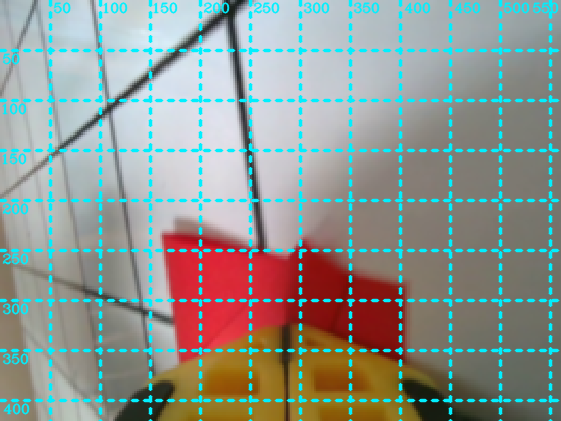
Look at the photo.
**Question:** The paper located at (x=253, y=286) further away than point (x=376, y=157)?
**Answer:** yes

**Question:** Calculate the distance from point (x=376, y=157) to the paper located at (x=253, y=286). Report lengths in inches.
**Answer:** 2.1 inches

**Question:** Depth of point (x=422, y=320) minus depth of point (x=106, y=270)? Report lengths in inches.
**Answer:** -5.4 inches

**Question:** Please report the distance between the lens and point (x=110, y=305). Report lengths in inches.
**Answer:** 8.2 inches

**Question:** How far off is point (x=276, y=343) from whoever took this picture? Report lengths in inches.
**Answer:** 3.0 inches

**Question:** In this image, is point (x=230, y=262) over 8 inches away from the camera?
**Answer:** no

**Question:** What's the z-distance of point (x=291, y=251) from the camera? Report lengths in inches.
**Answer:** 3.7 inches

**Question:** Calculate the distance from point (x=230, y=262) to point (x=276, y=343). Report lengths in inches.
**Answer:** 1.5 inches

